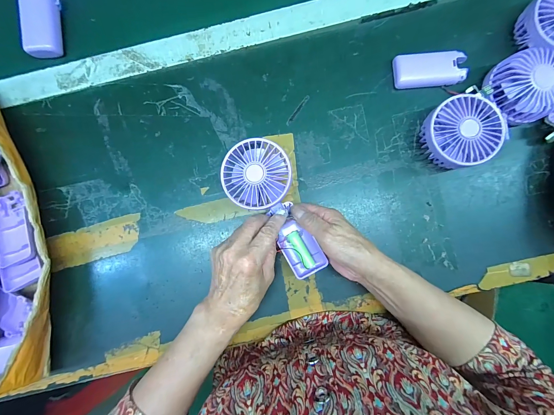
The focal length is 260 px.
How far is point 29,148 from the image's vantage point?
37.1 centimetres

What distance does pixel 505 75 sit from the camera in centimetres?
32.6

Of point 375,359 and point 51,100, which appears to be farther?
point 51,100

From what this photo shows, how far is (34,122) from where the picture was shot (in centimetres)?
36.3

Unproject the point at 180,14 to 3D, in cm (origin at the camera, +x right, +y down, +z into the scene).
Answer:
(-14.5, -29.2, 39.2)

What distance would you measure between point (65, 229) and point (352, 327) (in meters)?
0.416

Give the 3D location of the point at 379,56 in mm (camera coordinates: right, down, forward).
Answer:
(143, -211, 364)

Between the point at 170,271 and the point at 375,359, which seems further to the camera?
the point at 170,271

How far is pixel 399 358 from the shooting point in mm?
240

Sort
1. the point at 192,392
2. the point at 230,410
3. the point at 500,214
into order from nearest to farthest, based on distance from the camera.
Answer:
the point at 230,410 → the point at 192,392 → the point at 500,214

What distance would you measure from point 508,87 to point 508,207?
15.4 cm

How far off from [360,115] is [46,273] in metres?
0.459

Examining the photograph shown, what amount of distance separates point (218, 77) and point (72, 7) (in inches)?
9.37

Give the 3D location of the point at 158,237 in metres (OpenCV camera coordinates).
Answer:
(-0.166, 0.042, 0.362)

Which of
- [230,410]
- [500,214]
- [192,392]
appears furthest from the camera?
[500,214]

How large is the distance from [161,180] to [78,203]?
123 millimetres

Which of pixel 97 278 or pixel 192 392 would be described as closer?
pixel 192 392

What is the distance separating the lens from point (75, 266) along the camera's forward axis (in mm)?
363

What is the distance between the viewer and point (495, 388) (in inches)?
9.41

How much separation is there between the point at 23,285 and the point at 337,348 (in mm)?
395

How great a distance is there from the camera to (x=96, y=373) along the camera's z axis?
0.356 meters

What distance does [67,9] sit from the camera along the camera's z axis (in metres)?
0.376

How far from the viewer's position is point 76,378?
1.168 feet
